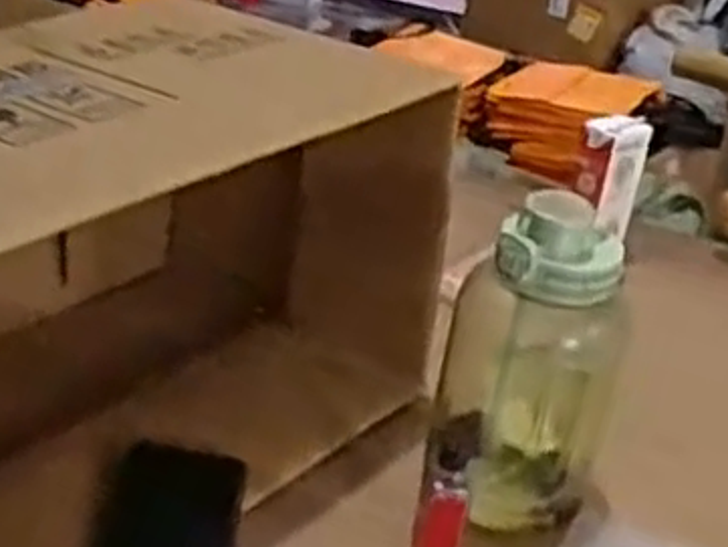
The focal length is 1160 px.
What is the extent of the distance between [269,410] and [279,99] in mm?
217

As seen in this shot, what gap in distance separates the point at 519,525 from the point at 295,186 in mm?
262

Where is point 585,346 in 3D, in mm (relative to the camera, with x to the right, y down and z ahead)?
(136, 44, 719)

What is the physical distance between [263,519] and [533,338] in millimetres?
207

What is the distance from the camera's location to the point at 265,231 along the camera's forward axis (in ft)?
2.333

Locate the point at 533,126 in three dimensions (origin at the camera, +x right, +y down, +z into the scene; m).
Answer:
(0.366, -0.319, 2.523)

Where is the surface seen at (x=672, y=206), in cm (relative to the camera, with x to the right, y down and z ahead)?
(37.3, -8.1, 142.4)

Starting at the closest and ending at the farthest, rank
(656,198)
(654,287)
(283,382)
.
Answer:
(283,382) < (654,287) < (656,198)

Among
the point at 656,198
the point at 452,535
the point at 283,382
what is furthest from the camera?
the point at 656,198

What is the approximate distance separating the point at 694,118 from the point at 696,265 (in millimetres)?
1401

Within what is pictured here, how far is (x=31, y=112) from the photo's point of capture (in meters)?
0.666

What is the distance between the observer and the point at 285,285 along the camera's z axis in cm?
74.6

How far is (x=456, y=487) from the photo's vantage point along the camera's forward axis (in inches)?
28.09

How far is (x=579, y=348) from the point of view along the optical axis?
0.717m

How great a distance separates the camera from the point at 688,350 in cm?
98.2

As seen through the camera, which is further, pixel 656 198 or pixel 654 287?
pixel 656 198

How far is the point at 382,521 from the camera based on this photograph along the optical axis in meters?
0.767

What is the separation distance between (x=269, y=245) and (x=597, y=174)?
46.8 cm

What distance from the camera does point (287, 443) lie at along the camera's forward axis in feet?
2.661

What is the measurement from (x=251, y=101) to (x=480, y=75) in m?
1.995

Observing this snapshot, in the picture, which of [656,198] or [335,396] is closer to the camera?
[335,396]

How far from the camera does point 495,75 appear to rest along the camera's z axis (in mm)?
2647

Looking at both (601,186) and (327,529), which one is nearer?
(327,529)
